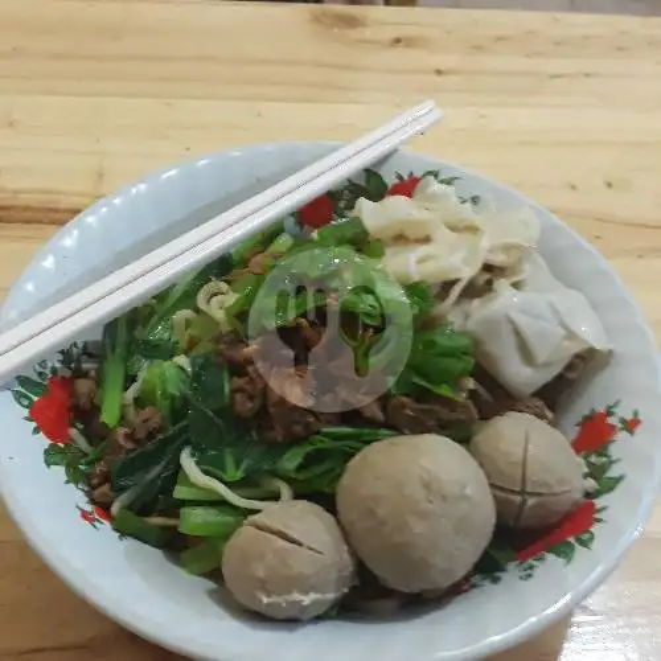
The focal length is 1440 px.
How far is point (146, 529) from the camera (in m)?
0.43
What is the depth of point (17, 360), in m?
0.43
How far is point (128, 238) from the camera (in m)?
0.49
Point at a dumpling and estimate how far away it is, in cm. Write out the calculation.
Position in the image: (447, 234)
Edge pixels: (354, 213), (536, 245)
Apparent size = √((536 − 354)² + (245 − 213)²) = 185 px
Actual size ≈ 6.1 cm
Distance from the camera = focal length × actual size / apparent size = 1440 × 6.1 / 185 = 47.5 cm
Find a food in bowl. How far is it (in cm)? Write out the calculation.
Position in the image: (302, 434)
Edge pixels: (68, 477), (599, 323)
Apparent size = √((599 − 68)² + (477 − 323)²) = 553 px
Actual size ≈ 17.0 cm
Distance from the camera = focal length × actual size / apparent size = 1440 × 17.0 / 553 = 44.3 cm
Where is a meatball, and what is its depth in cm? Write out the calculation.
Position in the image: (417, 510)
Edge pixels: (368, 447), (464, 575)
Apparent size = √((464 − 368)² + (575 − 447)²) = 160 px
Actual size ≈ 4.5 cm
Distance from the camera = focal length × actual size / apparent size = 1440 × 4.5 / 160 = 40.5 cm
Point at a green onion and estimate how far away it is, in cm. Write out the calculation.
Position in the image: (114, 370)
Edge pixels: (109, 426), (122, 315)
Apparent size = √((122 − 109)² + (426 − 315)²) = 112 px
Actual size ≈ 3.6 cm
Distance from the camera = focal length × actual size / apparent size = 1440 × 3.6 / 112 = 46.3 cm
